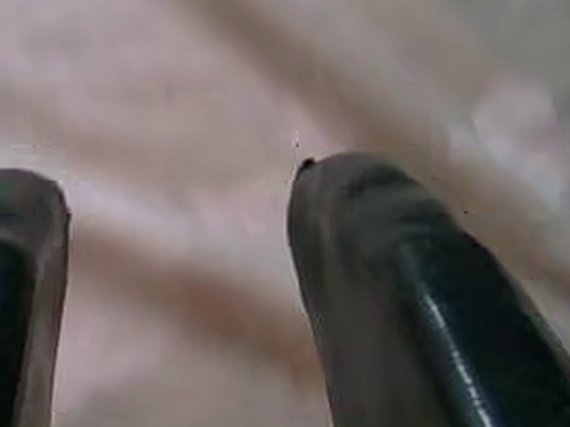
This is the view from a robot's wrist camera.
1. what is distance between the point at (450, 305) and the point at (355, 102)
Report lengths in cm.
approx. 15.5 centimeters
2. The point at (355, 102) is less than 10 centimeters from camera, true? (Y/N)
N
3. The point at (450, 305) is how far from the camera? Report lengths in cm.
approx. 6.7 centimeters
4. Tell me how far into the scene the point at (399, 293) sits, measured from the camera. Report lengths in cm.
approx. 7.0 centimeters
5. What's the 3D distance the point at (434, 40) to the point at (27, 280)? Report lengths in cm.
approx. 17.7 centimeters
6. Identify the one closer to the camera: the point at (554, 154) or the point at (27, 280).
the point at (27, 280)
